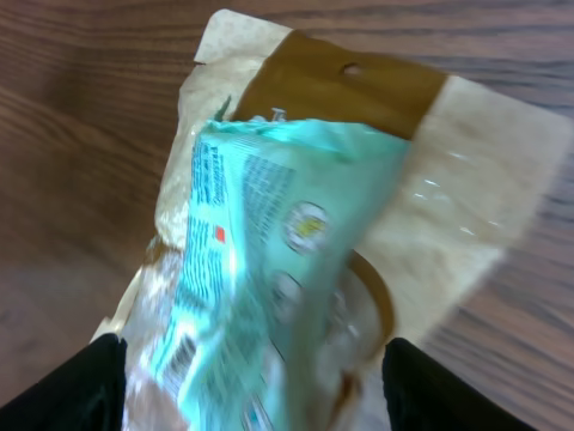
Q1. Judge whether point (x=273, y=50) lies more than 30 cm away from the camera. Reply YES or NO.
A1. NO.

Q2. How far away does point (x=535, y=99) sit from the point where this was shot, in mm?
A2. About 135 mm.

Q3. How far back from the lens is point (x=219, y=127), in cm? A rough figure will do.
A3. About 13 cm.

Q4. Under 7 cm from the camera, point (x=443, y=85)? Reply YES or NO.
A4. NO.

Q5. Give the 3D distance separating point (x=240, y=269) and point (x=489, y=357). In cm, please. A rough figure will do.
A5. About 10 cm.

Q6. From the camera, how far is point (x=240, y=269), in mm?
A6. About 122 mm.

